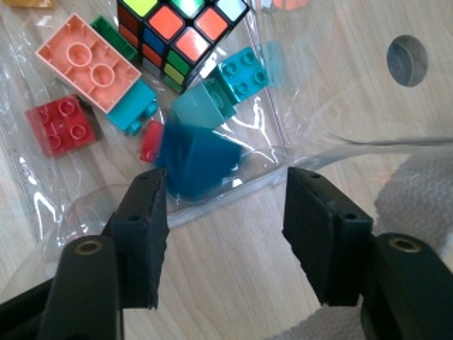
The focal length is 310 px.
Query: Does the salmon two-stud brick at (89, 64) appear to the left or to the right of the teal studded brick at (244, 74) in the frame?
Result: Left
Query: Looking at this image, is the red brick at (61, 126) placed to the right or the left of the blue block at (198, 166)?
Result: Left
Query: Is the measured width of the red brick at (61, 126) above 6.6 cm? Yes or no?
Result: No
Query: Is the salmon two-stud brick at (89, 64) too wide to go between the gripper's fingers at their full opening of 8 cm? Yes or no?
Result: No
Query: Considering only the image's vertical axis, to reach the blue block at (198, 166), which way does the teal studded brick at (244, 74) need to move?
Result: Down
